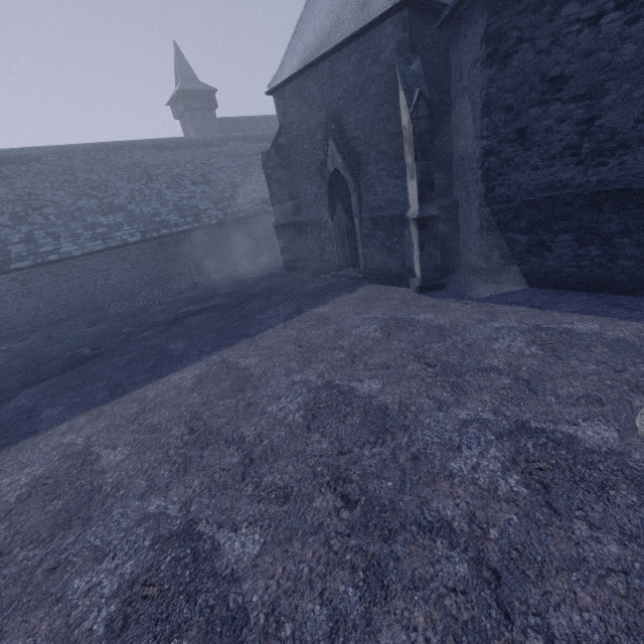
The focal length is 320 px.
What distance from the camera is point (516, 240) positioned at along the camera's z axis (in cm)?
883

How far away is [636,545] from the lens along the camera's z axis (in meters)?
3.03

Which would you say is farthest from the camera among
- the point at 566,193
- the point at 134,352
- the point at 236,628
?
the point at 134,352

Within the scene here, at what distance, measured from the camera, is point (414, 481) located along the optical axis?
4098mm

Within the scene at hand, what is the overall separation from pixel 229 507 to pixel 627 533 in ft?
14.3

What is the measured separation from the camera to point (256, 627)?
9.85 feet

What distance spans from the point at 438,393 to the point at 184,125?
41.7m

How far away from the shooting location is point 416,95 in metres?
8.26

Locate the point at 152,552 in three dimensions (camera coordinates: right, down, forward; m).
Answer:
(-2.04, 2.78, 3.87)

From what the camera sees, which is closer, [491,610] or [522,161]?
[491,610]

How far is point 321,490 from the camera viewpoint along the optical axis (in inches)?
167

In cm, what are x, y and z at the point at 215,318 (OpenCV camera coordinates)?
(-390, -13, 1183)

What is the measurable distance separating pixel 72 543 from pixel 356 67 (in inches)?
513

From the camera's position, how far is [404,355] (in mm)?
6957

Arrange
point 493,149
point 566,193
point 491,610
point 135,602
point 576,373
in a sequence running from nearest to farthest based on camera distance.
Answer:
point 491,610, point 135,602, point 576,373, point 566,193, point 493,149

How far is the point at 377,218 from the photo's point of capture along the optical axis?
1127 centimetres

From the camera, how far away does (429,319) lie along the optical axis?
8375 millimetres

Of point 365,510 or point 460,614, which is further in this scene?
point 365,510

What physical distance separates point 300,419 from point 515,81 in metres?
9.06

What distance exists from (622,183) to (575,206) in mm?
884

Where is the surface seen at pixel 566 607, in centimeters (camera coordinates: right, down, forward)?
(207, 242, 273)

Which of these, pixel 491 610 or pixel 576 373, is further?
pixel 576 373

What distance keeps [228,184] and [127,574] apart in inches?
924
